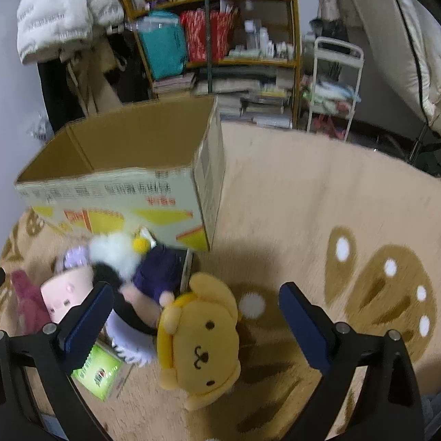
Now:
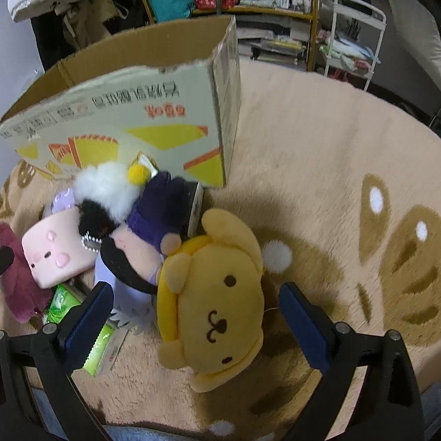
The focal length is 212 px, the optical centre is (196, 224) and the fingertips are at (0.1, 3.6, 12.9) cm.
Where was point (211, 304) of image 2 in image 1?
[197, 341]
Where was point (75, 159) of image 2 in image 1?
[87, 224]
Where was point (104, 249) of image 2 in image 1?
[115, 301]
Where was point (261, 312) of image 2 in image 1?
[236, 348]
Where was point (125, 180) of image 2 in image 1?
[131, 249]
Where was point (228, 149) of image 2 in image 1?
[210, 223]
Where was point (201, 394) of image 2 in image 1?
[193, 414]
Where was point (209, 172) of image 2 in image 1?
[196, 241]
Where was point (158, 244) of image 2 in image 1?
[157, 299]
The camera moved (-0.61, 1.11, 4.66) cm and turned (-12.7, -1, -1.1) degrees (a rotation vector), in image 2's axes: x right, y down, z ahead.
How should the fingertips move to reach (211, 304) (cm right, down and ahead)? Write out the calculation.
Match in image 1: (197, 341)
Lens distortion: too large to triangulate
Depth ≈ 10.3 cm
Right of the camera ≈ 0.8 cm
Down from the camera ≈ 4.1 cm
Offset = (right, down, depth) − fingertips = (0.8, 4.1, 10.3) − (0.1, 3.6, 12.9) = (0.7, 0.5, -2.6) cm
Between the fingers? maybe
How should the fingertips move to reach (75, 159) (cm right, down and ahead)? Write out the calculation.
Match in image 1: (87, 224)
Lens distortion: too large to triangulate
Depth ≈ 17.7 cm
Right of the camera ≈ -11.9 cm
Down from the camera ≈ -6.5 cm
Offset = (right, down, depth) − fingertips = (-11.9, -6.5, 17.7) − (0.1, 3.6, 12.9) = (-12.0, -10.1, 4.8) cm
Between the fingers? no
